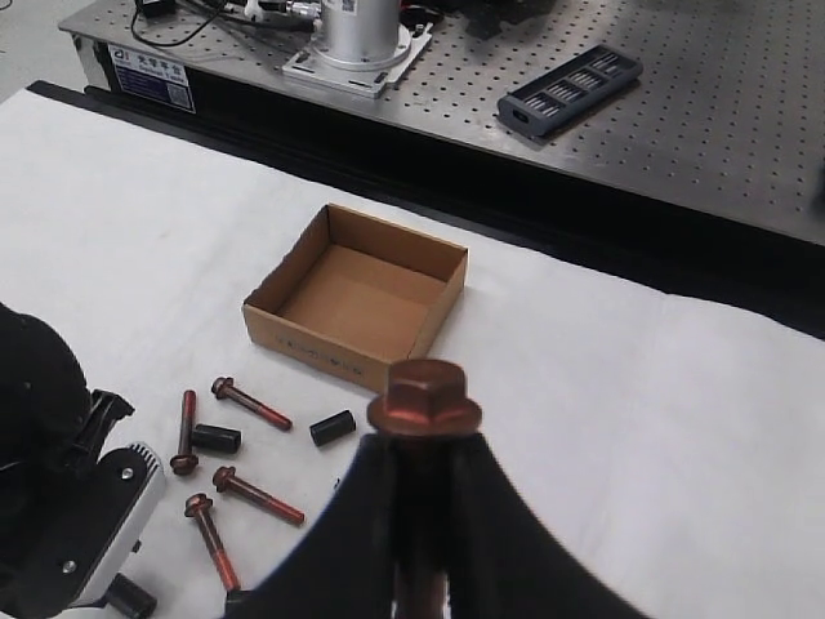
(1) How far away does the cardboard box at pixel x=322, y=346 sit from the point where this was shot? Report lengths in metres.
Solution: 0.531
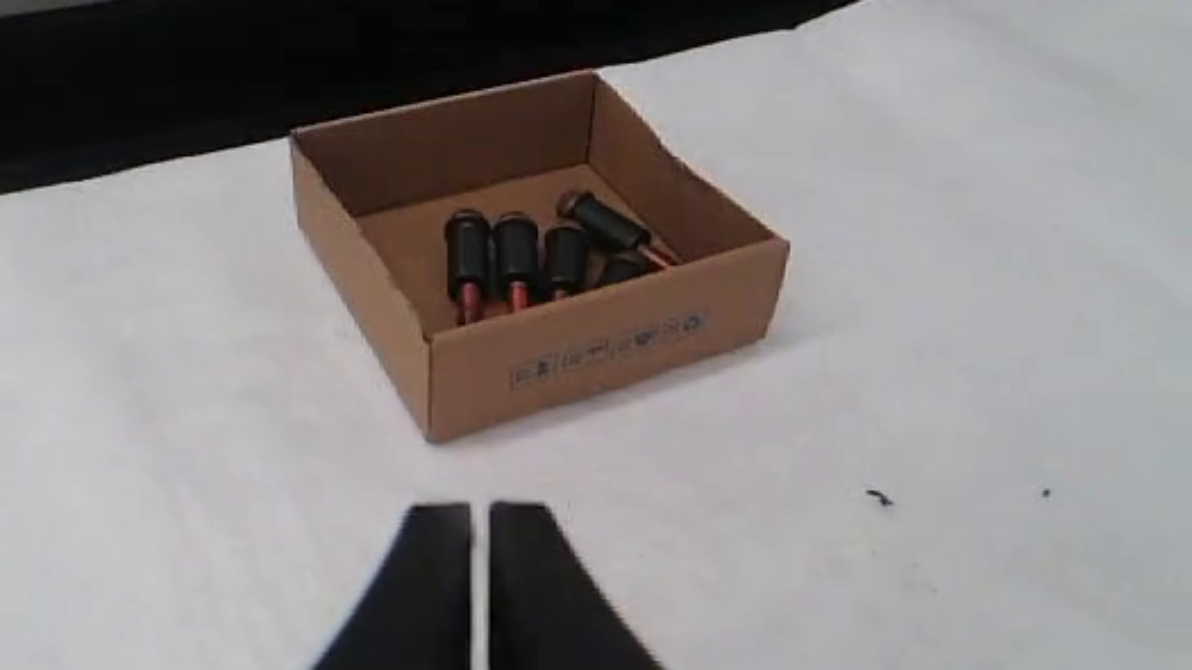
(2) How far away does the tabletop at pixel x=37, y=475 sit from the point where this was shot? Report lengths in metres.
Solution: 0.383
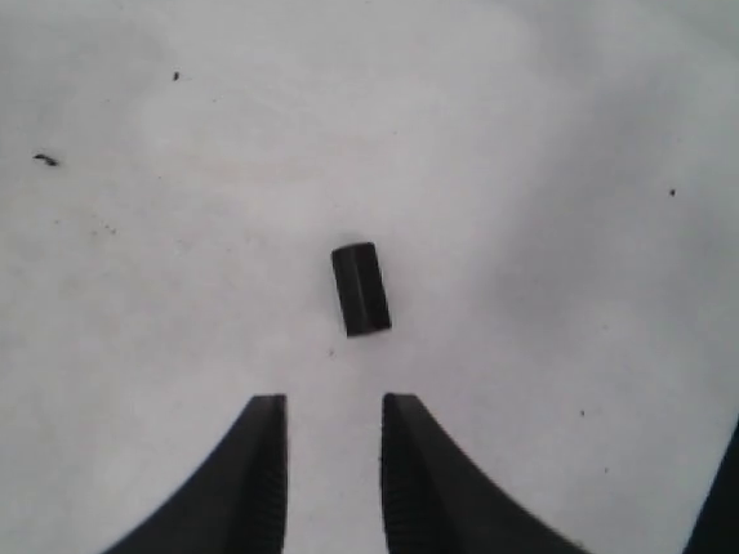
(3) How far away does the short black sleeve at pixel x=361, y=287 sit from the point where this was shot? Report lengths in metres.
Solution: 0.237
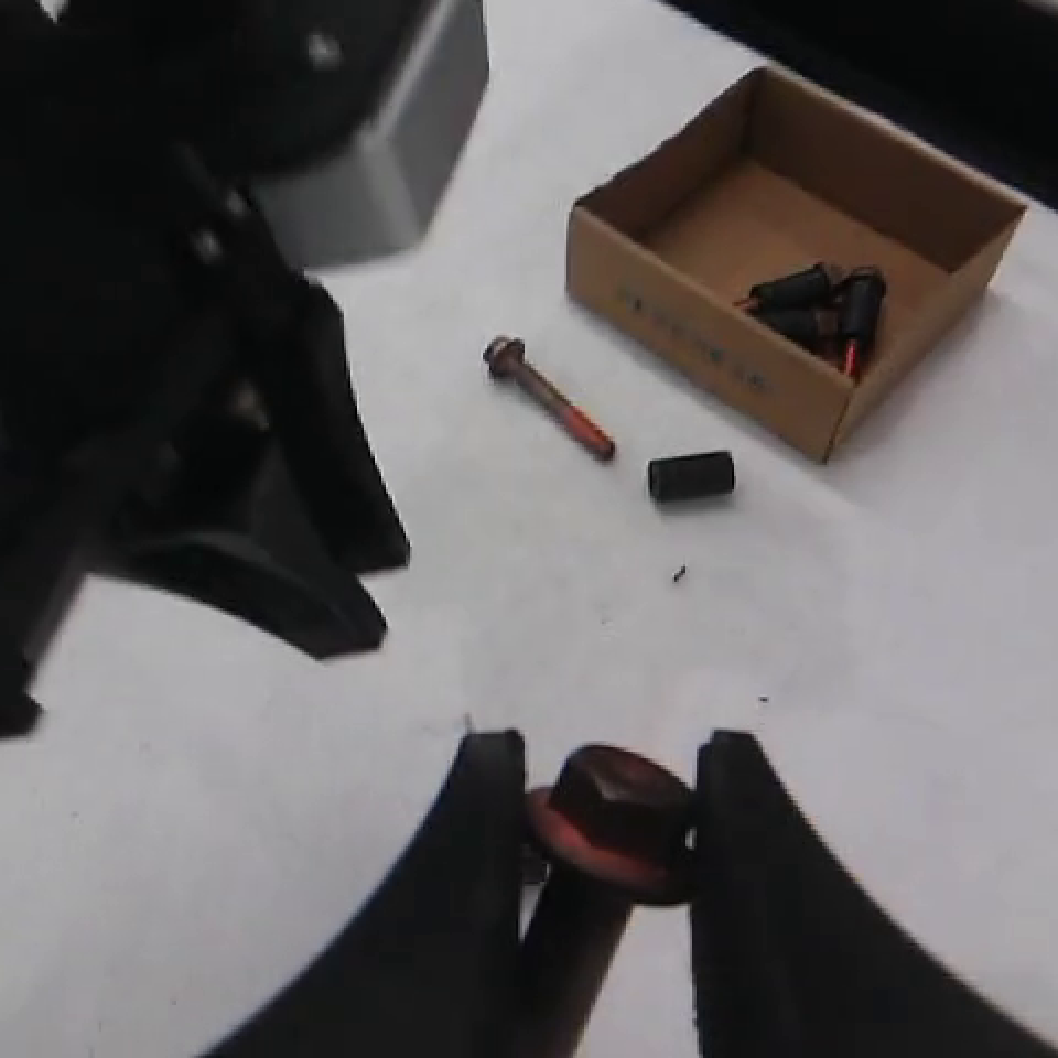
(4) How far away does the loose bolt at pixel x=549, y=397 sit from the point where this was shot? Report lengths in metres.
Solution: 0.478
